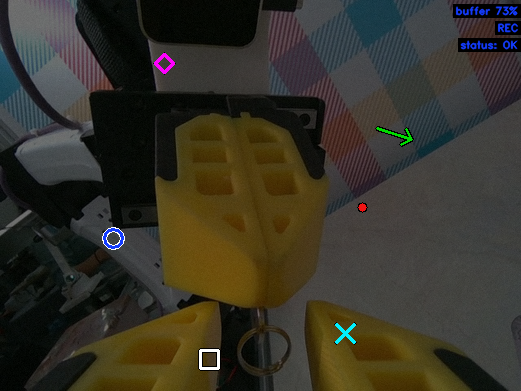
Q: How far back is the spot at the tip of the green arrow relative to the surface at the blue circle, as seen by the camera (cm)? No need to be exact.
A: About 30 centimeters.
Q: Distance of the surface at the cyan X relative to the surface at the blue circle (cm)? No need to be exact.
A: About 42 centimeters.
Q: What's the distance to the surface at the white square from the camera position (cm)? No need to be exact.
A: About 8 centimeters.
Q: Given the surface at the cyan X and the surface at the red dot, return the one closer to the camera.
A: The surface at the cyan X.
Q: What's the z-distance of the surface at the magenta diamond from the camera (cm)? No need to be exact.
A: About 13 centimeters.
